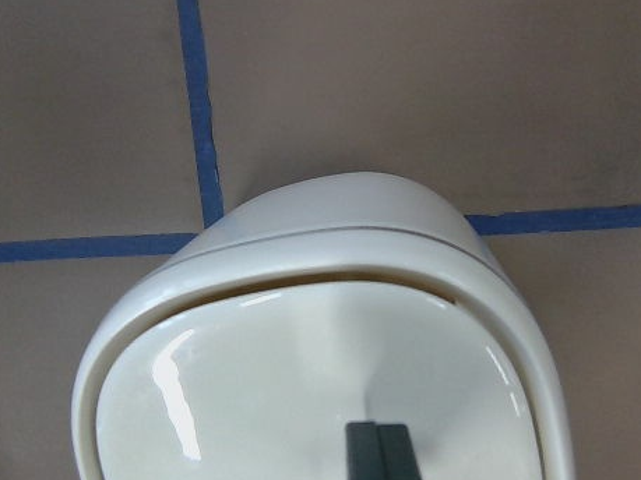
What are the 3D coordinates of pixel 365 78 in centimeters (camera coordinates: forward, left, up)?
(27.0, -1.9, 6.8)

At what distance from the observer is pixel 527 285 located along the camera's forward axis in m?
0.287

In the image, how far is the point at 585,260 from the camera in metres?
0.281

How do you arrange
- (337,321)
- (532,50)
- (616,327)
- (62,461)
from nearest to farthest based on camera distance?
(337,321) < (532,50) < (616,327) < (62,461)

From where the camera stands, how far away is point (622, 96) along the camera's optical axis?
0.856ft

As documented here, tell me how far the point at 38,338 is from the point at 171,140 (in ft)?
0.401

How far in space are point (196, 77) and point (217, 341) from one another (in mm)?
157

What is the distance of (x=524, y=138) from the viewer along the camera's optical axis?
27.0 centimetres

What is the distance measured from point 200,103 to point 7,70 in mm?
87

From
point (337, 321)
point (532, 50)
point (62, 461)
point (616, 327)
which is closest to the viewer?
point (337, 321)

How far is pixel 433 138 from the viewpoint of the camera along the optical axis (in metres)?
0.274

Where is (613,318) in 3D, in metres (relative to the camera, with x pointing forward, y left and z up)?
(0.287, -0.131, -0.035)

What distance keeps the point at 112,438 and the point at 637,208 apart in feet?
0.740

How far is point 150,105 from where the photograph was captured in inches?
11.11

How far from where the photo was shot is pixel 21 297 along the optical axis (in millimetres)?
315

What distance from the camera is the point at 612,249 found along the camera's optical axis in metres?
0.279

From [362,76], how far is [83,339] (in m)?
0.184

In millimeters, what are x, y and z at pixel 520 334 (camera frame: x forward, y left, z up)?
(153, -48, -22)

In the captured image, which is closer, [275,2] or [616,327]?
[275,2]

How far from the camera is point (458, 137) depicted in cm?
27.2

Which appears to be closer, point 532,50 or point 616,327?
point 532,50

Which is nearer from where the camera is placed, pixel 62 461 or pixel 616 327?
pixel 616 327
